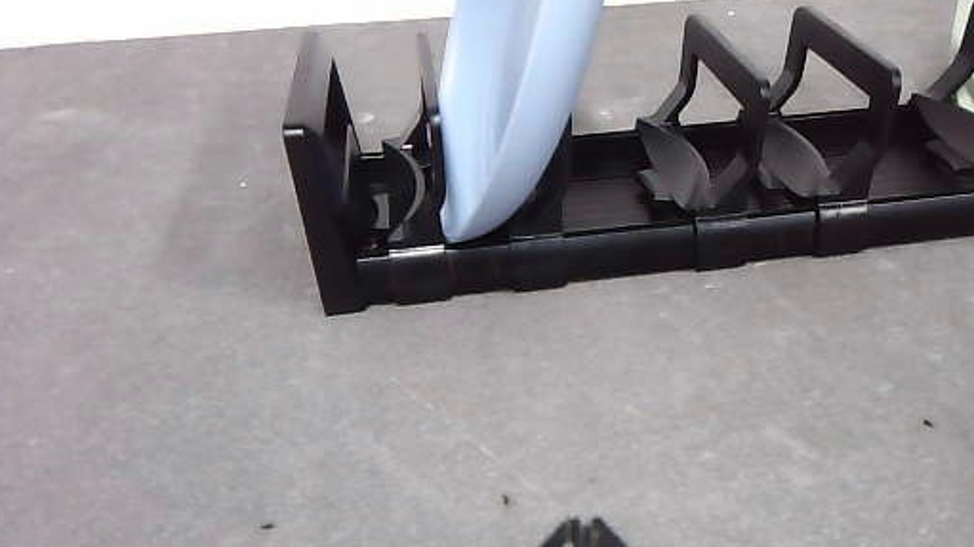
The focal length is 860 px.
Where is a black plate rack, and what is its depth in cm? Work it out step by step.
Position in the image: (664, 195)
Edges: (717, 31), (744, 262)
Apparent span = √((744 − 717)² + (262 − 31)²) = 233 px
Real span ≈ 11.0 cm
Depth = focal length × real span ÷ apparent span = 860 × 11.0 ÷ 233 = 40.6 cm
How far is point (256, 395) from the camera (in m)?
0.315
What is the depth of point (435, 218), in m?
0.365
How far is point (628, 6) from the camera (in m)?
0.681
